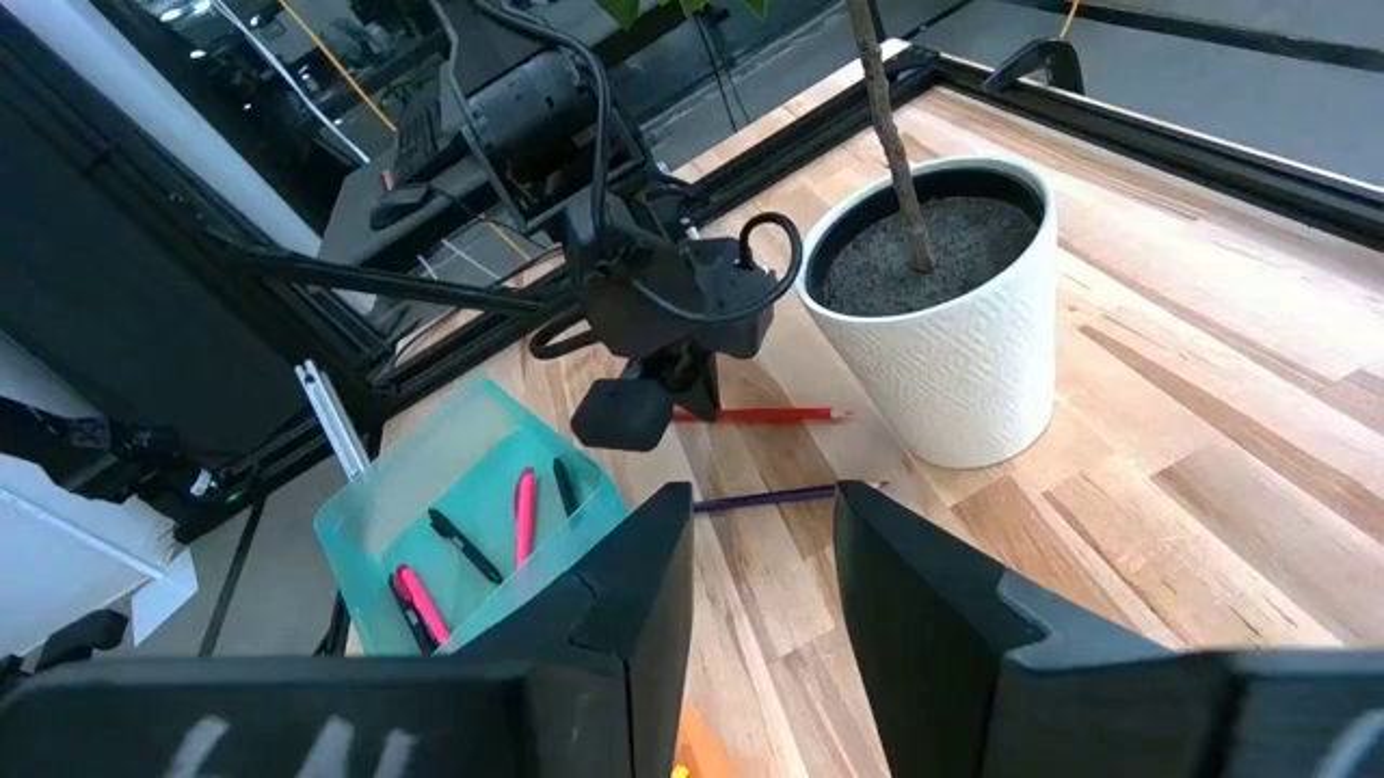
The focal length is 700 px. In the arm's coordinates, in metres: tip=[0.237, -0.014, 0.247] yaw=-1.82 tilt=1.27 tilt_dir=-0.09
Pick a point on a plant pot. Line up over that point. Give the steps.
Plant pot: pixel (950, 314)
Spot straight below the gripper: below the image
Offset right in the image ~ 0.049 m
Offset up in the image ~ 0.190 m
Image right, in the arm's axes = (cos(yaw), sin(yaw)) = (cos(-1.82), sin(-1.82)) = (-0.247, -0.969)
Image up, in the arm's axes = (-sin(yaw), cos(yaw)) = (0.969, -0.247)
Move = offset right * image right + offset up * image up = 0.049 * (-0.247, -0.969) + 0.190 * (0.969, -0.247) = (0.172, -0.094) m
New position = tip + move = (0.237, -0.014) + (0.172, -0.094) = (0.409, -0.108) m
Length of the move = sqrt(0.172**2 + (-0.094)**2) = 0.196 m
Already lined up (within 0.02 m)? 0.196 >= 0.02, so no
